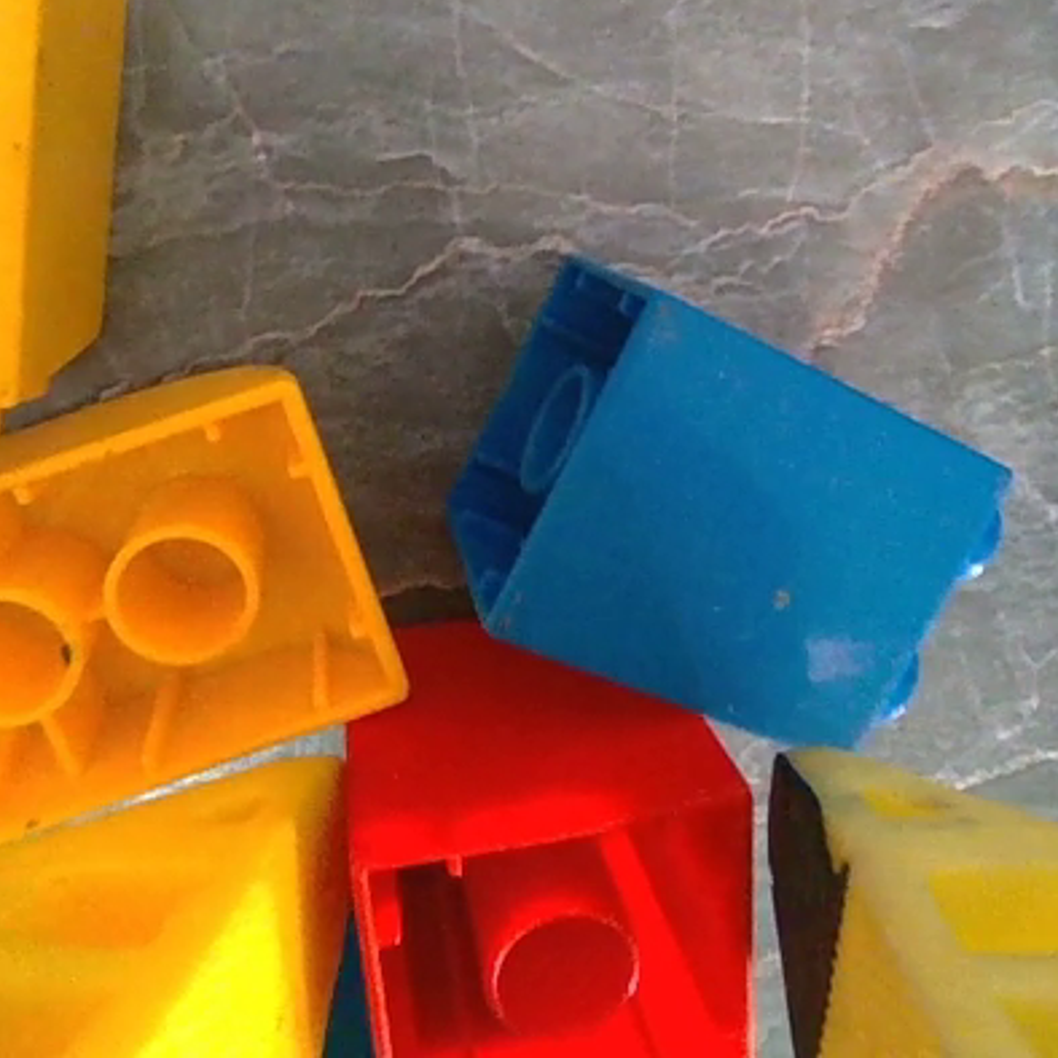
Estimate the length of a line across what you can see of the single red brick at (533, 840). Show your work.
Physical size ≈ 3.2 cm
Opposite edges: (350, 840), (753, 840)
Apparent size = 753 - 350 = 403 px
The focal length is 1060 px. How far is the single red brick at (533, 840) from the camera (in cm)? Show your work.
Depth = focal length × physical size / apparent size = 1060 × 3.2 / 403 = 8.4 cm
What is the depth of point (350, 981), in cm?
9.5
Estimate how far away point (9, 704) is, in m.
0.091
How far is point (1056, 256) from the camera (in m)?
0.124
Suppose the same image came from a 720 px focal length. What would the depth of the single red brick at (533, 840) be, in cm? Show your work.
Depth = focal length × physical size / apparent size = 720 × 3.2 / 403 = 5.7 cm
